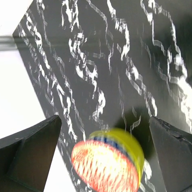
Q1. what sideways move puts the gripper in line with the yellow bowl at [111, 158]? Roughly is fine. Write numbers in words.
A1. seven millimetres to the right

